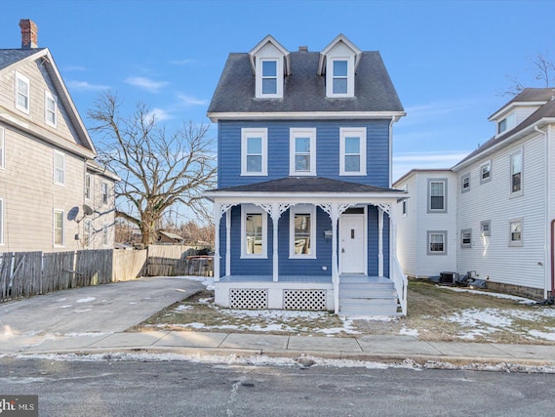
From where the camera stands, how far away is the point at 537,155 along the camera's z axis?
45.1 ft

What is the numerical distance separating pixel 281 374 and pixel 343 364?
3.90ft

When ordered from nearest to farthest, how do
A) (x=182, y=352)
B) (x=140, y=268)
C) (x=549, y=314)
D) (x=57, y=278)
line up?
(x=182, y=352) → (x=549, y=314) → (x=57, y=278) → (x=140, y=268)

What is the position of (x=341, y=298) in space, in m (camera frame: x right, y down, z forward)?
(1.83, 2.54, 11.38)

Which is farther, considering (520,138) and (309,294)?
(520,138)

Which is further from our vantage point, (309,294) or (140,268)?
(140,268)

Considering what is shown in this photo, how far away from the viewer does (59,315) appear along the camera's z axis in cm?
1000

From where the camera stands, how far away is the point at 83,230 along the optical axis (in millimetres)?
20684

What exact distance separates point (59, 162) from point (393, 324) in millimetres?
16142

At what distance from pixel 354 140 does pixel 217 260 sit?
6.05 meters

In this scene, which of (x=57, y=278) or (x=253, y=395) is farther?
(x=57, y=278)

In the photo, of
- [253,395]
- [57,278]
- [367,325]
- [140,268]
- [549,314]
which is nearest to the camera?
[253,395]

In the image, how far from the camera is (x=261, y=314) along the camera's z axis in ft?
35.2

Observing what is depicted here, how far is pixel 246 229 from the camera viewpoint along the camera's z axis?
44.1 ft

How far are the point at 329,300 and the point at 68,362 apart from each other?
6.85 meters

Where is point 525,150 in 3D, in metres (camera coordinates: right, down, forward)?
(9.09, -2.11, 14.63)

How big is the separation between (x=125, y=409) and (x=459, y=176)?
19819mm

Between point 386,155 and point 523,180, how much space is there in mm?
5610

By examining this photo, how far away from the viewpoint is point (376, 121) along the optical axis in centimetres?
1345

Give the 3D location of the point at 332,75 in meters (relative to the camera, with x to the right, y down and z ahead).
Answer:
(1.93, -4.67, 14.15)

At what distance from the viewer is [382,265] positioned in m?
13.1

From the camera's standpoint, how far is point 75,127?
19871 mm

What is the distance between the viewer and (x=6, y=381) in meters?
5.59
